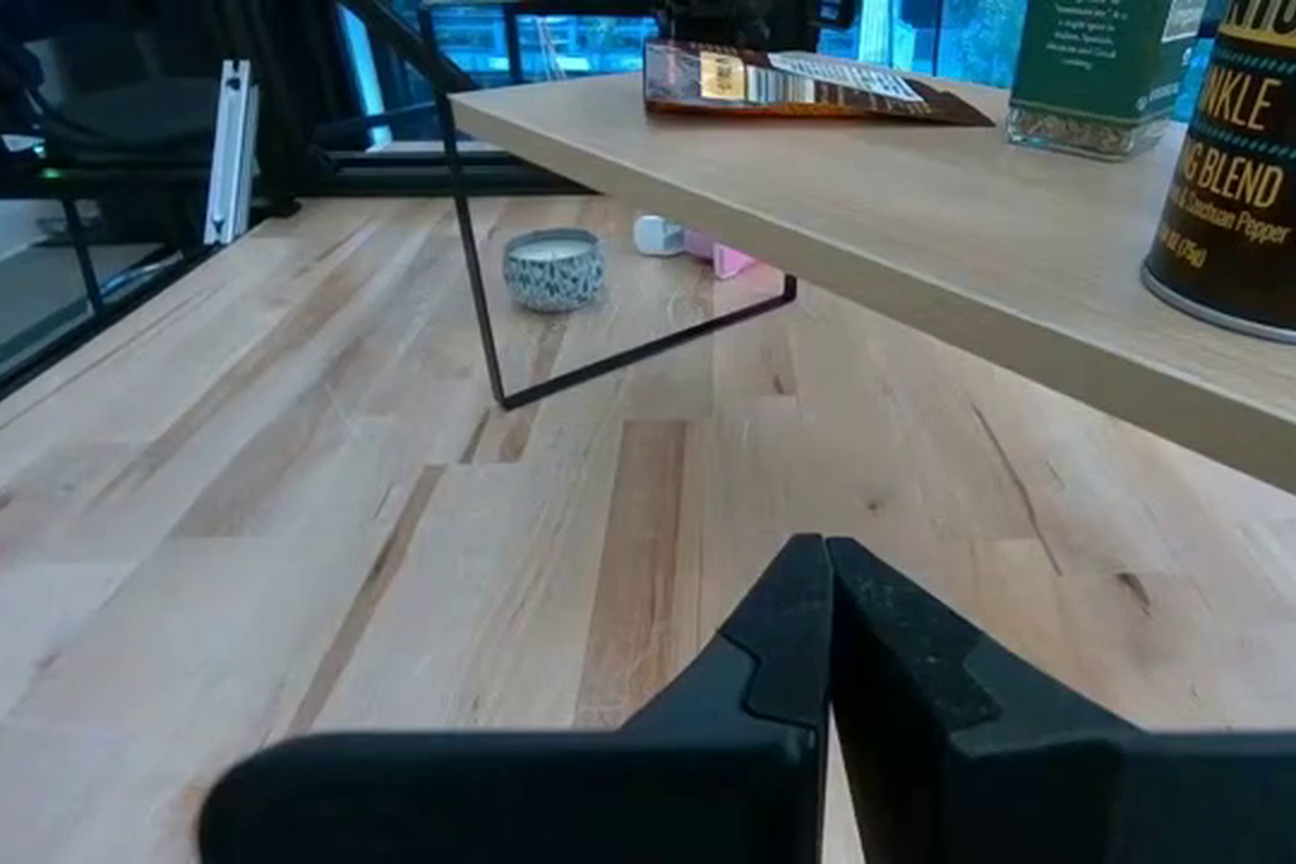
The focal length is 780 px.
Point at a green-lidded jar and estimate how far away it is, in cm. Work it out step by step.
Position in the image: (1105, 58)
Edge pixels: (1021, 55), (1179, 84)
Span in pixels = sqrt((1179 - 1021)^2 + (84 - 55)^2) = 161 px
Physical span ≈ 5.0 cm
Distance = focal length * physical span / span in pixels = 780 * 5.0 / 161 = 24.2 cm
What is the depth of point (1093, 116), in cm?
24.6
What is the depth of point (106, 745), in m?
0.233
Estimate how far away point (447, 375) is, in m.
0.416
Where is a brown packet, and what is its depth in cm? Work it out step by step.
Position in the image: (704, 80)
Edge pixels: (643, 75), (936, 89)
Span in pixels = sqrt((936 - 643)^2 + (89 - 75)^2) = 293 px
Physical span ≈ 11.6 cm
Distance = focal length * physical span / span in pixels = 780 * 11.6 / 293 = 30.9 cm
